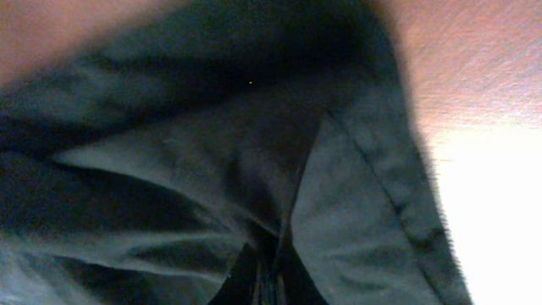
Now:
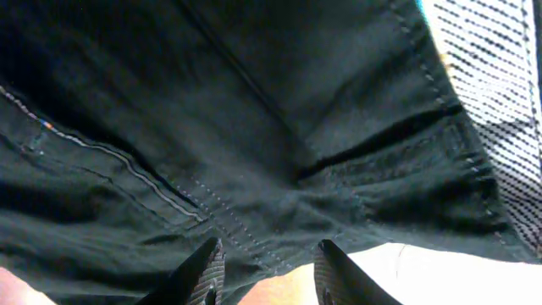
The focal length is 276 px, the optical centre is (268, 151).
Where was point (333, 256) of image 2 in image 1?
on the gripper
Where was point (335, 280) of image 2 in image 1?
on the gripper
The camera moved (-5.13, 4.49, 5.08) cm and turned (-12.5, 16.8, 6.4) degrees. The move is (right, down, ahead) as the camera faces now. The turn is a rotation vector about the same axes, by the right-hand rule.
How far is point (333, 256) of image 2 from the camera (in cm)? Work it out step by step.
Match in image 1: it moves with the camera, so can't triangulate
Depth: about 7.8 cm
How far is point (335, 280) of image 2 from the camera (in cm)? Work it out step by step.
Match in image 1: it moves with the camera, so can't triangulate
Depth: about 7.0 cm
